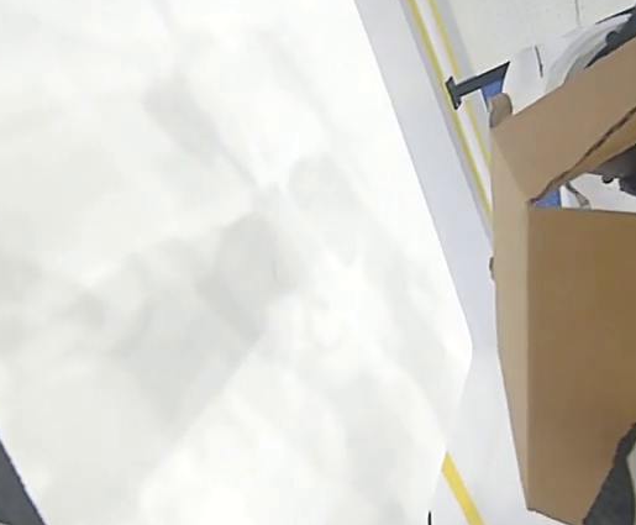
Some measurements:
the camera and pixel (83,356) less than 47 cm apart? Yes
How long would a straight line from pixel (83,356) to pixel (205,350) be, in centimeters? ~8.4 cm
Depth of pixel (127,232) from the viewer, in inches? ~12.4 in
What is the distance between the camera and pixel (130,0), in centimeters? ~36.6 cm
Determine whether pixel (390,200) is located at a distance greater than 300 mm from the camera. Yes
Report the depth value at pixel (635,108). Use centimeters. ~10.4 cm
